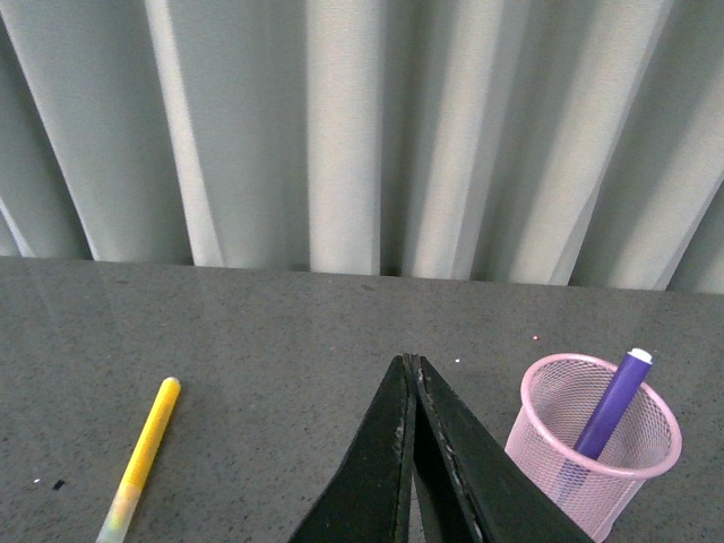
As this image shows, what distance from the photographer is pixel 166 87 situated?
0.433 meters

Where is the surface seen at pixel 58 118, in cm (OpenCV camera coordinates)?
(-29.7, -15.7, 43.7)

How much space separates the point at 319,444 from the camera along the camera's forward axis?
0.352m

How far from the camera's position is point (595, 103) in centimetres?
43.2

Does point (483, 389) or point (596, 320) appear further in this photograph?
point (596, 320)

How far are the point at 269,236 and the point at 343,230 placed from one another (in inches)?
3.82

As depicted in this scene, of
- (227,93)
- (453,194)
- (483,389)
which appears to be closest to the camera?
(483,389)

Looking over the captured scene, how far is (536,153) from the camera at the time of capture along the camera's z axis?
0.500 metres

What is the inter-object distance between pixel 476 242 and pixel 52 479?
46.6cm

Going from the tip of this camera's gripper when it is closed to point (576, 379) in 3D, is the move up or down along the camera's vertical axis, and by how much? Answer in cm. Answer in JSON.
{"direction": "down", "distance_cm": 5.0}

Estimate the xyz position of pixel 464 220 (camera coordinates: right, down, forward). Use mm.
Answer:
(116, -66, 511)

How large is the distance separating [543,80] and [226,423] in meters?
0.450

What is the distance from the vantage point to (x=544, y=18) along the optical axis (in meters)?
0.433

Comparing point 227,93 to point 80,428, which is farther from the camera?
point 227,93

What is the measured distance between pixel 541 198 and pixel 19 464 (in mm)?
539

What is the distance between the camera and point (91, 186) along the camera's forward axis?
488 millimetres

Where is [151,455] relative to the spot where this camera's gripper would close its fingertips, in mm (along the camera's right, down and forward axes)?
(-164, 109, 228)

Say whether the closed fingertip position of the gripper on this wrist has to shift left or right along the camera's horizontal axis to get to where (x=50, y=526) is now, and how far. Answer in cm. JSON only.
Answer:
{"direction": "left", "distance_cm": 21.1}

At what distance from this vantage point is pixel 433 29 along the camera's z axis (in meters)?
0.424

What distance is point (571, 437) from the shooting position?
333mm

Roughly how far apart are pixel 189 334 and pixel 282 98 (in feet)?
0.856

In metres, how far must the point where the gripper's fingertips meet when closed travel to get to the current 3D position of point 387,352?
0.347

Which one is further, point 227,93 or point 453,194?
point 453,194

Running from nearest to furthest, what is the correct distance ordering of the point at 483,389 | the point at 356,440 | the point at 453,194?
the point at 356,440
the point at 483,389
the point at 453,194

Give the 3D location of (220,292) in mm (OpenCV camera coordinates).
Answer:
(-162, 16, 517)

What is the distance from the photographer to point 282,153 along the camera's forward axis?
19.85 inches

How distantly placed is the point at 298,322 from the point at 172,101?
25.3cm
